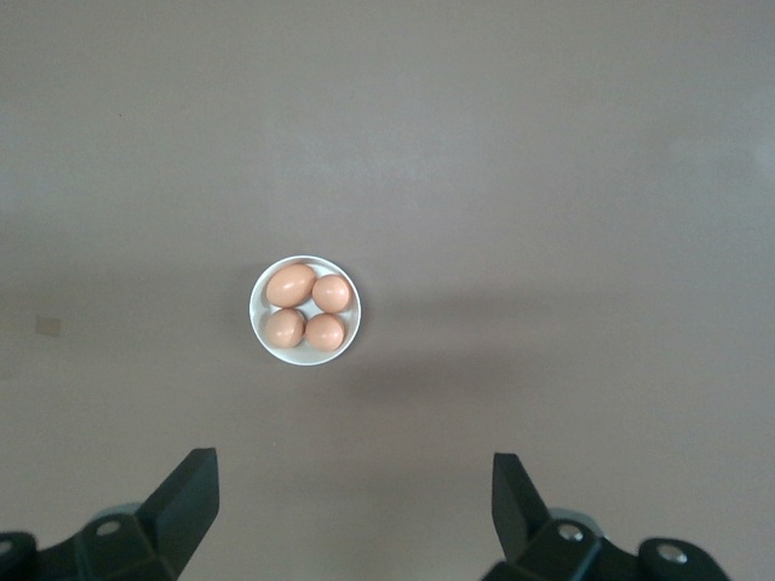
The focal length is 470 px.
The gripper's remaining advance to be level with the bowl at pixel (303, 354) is 14.0in.
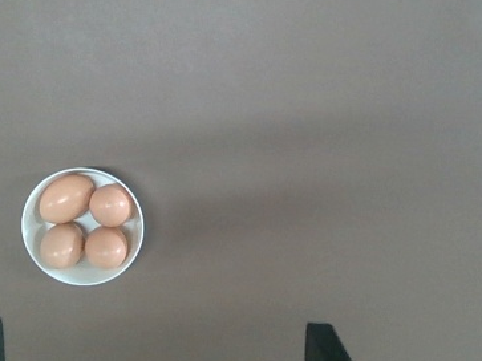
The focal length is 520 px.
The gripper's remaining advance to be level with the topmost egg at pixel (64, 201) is 13.5in.
